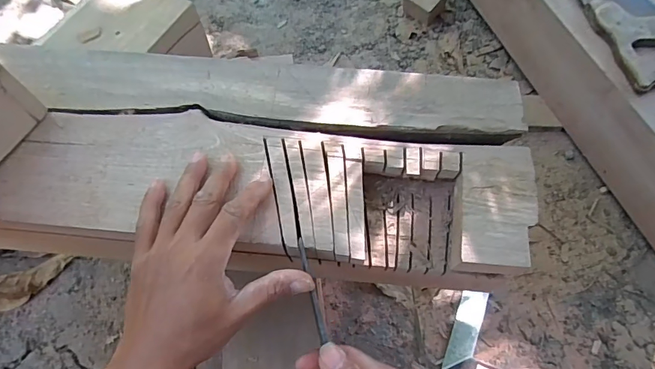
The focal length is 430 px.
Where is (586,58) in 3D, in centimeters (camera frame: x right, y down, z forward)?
(39.1, -18.8, 64.0)

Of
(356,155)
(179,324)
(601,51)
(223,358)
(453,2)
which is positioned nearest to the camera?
(179,324)

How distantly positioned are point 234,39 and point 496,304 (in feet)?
2.266

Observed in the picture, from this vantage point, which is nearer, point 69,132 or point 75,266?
point 69,132

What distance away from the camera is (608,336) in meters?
0.583

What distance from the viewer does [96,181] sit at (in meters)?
0.368

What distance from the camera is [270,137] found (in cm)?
38.0

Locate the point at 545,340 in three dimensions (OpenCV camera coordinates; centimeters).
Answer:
(31.4, 22.4, 58.8)

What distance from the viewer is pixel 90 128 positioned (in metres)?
0.386

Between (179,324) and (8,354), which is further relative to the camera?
(8,354)

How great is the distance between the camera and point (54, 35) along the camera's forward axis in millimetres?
688

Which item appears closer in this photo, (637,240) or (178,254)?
(178,254)

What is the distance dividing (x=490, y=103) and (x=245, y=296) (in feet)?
0.877

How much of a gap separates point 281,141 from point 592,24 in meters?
0.556

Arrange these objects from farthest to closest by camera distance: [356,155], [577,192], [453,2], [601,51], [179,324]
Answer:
[453,2], [577,192], [601,51], [356,155], [179,324]

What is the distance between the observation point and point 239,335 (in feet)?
1.429

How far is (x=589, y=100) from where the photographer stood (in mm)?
660

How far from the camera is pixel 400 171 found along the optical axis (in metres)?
0.377

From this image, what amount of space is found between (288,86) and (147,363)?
0.254 metres

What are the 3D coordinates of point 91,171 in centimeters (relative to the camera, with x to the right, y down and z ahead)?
(-20.0, -1.0, 37.2)

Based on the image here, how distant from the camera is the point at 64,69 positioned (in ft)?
1.355

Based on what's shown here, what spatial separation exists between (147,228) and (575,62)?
0.657 m

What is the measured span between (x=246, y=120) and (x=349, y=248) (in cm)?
15.1
